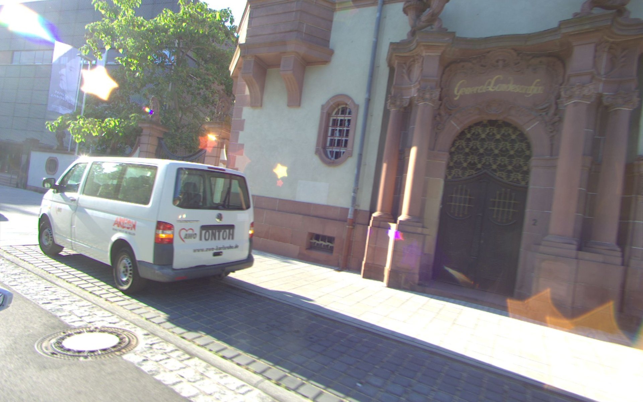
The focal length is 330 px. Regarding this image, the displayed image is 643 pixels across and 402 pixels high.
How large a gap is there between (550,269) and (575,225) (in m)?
1.05

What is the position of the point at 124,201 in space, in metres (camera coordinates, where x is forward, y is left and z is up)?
(5.02, 3.02, 0.13)

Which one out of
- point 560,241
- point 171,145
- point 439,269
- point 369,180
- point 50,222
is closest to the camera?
point 560,241

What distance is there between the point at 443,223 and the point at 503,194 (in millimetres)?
1406

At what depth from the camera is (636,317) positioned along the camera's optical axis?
578cm

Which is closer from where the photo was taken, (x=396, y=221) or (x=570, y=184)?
(x=570, y=184)

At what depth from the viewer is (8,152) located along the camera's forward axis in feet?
100.0

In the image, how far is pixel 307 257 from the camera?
8726mm

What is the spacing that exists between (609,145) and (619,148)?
15cm

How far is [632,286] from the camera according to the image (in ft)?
19.2

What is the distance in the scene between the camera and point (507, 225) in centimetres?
716

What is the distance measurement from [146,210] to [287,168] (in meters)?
5.04

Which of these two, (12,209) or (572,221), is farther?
(12,209)

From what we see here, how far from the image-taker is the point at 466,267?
7501mm

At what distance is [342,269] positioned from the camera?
26.5ft

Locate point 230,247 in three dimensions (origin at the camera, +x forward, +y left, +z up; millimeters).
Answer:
(5228, 1465, -573)

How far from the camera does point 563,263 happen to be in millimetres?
5667

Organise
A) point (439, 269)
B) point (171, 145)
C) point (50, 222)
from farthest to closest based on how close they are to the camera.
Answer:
point (171, 145) > point (439, 269) > point (50, 222)

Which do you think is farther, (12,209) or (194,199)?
(12,209)

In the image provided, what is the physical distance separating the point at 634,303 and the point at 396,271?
162 inches

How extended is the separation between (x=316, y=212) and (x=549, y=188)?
16.9ft

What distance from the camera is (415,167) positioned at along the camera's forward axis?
6995 mm

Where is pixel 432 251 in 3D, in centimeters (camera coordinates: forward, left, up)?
(747, -248, -90)
